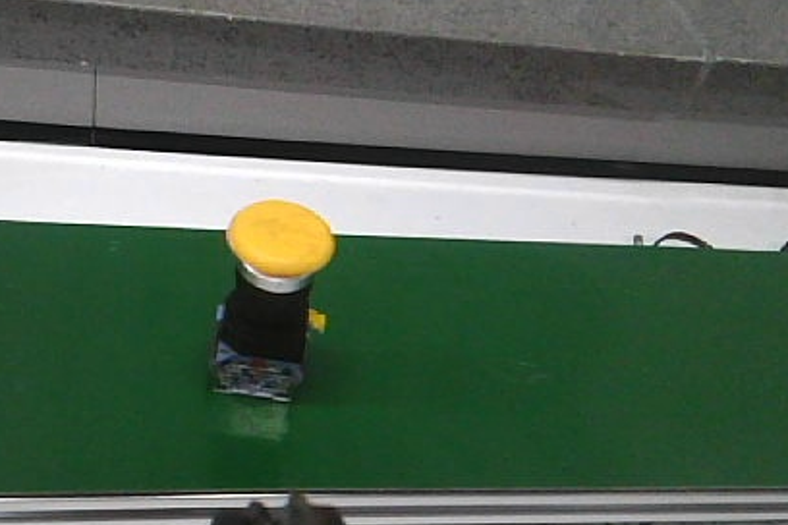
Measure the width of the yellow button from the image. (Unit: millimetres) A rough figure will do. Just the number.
37
